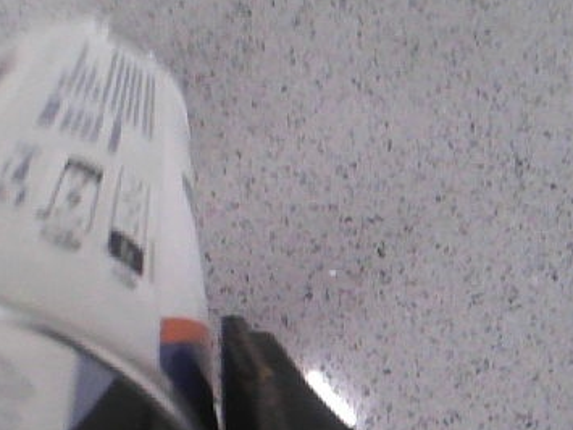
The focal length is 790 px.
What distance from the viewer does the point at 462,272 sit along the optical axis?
31.0cm

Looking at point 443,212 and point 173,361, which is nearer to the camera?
point 173,361

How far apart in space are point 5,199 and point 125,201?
26mm

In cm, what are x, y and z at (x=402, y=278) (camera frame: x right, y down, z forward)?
(4.3, 2.4, 30.5)

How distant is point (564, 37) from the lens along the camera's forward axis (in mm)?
338

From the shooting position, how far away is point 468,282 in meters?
0.310

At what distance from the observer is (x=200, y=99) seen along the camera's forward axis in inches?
11.94

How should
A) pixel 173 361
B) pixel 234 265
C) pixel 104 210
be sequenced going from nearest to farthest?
pixel 173 361 < pixel 104 210 < pixel 234 265

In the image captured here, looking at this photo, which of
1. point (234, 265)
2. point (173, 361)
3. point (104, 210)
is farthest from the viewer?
point (234, 265)

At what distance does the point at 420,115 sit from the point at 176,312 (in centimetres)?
20.5

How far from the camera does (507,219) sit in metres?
0.318

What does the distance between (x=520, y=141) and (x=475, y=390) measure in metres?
0.098

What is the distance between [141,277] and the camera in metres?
0.133

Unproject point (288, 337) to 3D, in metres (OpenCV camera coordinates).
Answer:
(0.000, 0.045, 0.293)

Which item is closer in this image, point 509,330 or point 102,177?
point 102,177

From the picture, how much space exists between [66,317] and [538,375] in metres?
0.237

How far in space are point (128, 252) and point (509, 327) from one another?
0.685 feet

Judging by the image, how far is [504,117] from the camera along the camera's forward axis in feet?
1.069

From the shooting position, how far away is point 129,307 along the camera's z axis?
12.3cm

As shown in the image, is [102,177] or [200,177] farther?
[200,177]

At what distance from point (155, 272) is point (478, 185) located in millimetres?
204

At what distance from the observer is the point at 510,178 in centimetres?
32.1

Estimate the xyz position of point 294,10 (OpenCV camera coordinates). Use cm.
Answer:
(0.3, -8.1, 31.8)
